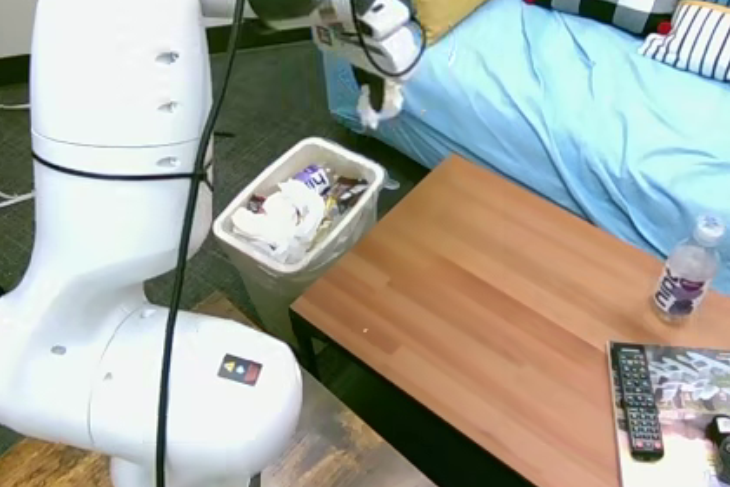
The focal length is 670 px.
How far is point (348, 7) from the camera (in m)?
0.855
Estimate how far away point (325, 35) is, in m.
1.067
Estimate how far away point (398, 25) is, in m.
0.971
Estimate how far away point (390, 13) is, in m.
0.951
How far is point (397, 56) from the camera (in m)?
0.971
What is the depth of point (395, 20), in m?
0.954
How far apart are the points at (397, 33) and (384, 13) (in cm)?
3.4
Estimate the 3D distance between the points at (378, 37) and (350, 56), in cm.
11.2
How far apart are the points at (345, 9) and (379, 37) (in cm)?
10.8
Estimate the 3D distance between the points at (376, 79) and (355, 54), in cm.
5.8
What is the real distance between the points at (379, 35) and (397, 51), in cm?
3.6
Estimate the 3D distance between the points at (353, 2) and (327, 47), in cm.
24.4
